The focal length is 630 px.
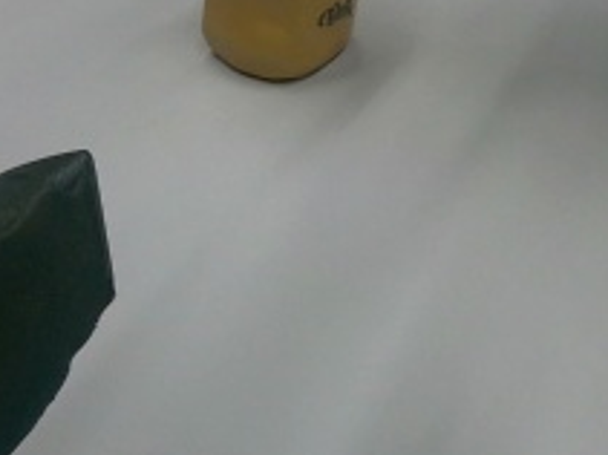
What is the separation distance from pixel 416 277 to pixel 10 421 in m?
0.19

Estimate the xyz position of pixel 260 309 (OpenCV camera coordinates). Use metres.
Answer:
(-0.015, 0.029, 0.225)

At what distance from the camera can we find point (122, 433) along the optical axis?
0.19m

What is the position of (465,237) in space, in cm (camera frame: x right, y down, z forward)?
(6.6, 0.4, 25.2)

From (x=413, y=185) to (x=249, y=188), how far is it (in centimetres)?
7.1

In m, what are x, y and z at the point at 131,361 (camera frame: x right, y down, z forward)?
(-0.055, 0.043, 0.210)

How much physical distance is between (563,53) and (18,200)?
0.36 metres

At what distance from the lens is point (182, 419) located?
0.20 meters

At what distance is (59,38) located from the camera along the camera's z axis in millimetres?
341

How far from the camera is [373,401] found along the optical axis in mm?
202

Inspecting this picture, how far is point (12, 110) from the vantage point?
0.30 meters

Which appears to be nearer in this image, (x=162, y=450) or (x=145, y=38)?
(x=162, y=450)

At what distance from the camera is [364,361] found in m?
0.21

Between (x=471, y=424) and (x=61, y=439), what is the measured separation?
0.12 m

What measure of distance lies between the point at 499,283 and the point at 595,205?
0.07 metres

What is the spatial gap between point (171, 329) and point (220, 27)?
163 mm

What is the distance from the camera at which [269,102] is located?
1.021ft

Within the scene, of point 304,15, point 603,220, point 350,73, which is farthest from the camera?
point 350,73

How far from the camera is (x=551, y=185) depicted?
0.907 ft

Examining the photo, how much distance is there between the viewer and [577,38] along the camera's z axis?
0.37m

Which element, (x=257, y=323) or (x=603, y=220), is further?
(x=603, y=220)

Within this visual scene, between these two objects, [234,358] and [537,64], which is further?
[537,64]

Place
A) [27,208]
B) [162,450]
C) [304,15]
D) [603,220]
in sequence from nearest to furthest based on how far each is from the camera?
[27,208], [162,450], [603,220], [304,15]
